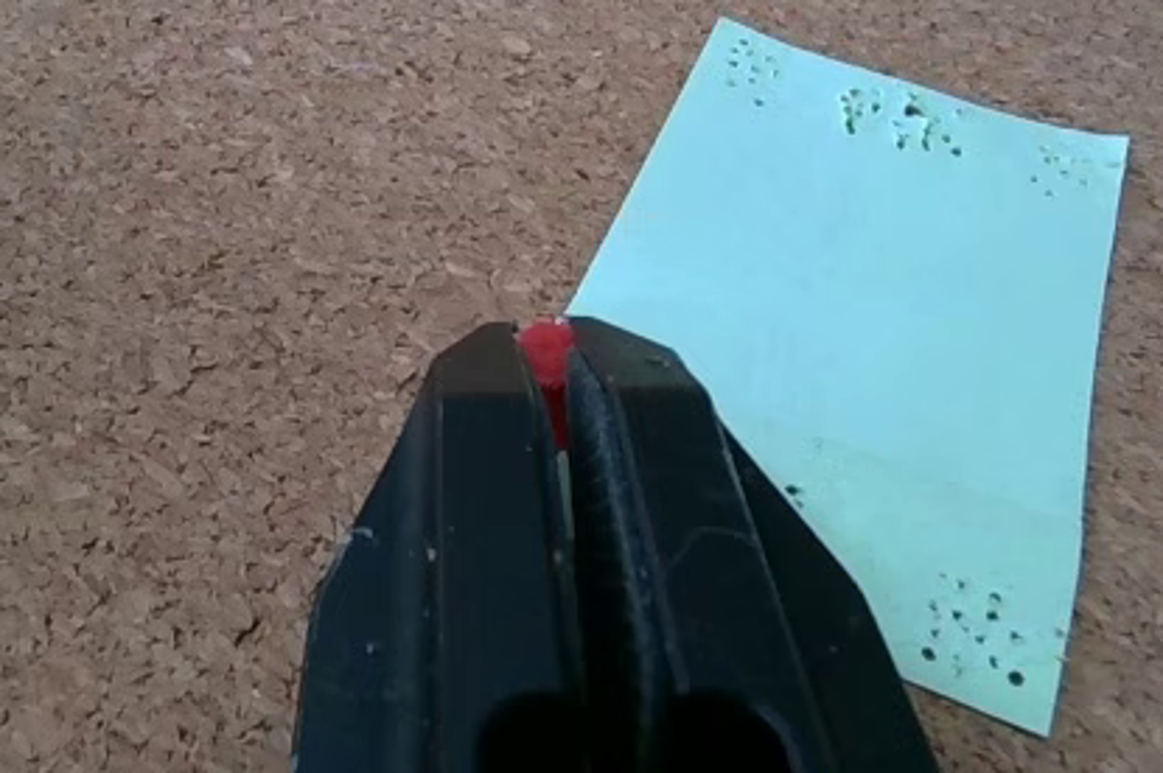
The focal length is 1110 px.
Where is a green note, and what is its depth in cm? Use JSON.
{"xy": [864, 250], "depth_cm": 12.1}
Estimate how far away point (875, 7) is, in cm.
15.0
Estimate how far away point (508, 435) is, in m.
0.076
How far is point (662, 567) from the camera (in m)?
0.065
